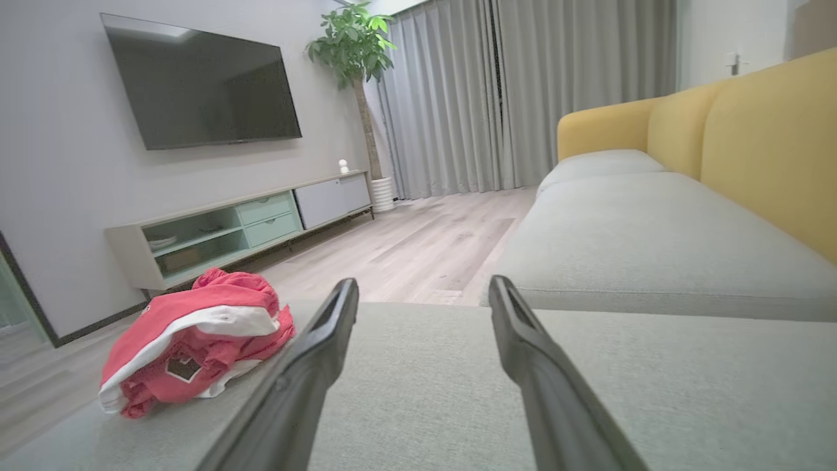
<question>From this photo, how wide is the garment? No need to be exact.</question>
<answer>0.14 metres</answer>
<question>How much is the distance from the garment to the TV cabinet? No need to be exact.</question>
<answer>1.92 metres</answer>
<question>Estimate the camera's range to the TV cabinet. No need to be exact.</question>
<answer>2.01 metres</answer>
